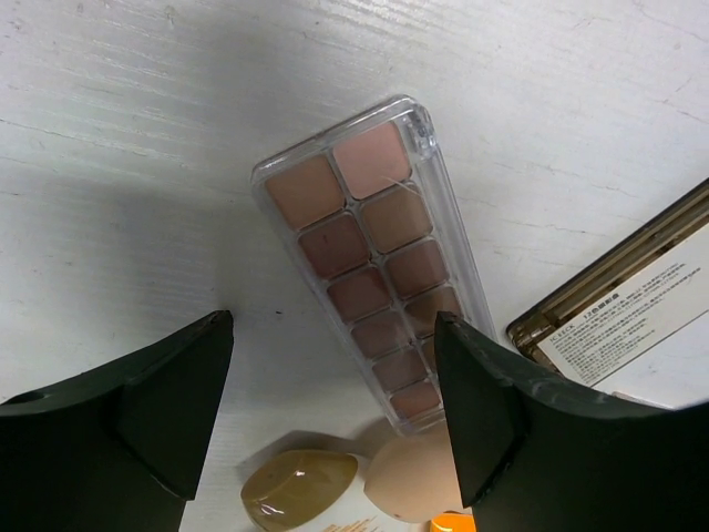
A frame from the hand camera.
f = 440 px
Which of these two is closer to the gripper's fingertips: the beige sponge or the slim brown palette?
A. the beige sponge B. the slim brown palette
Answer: B
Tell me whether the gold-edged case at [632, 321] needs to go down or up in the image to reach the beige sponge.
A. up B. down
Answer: B
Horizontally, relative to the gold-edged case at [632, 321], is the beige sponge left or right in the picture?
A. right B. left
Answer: B
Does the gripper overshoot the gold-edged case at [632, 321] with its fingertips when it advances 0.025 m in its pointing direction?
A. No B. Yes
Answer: B
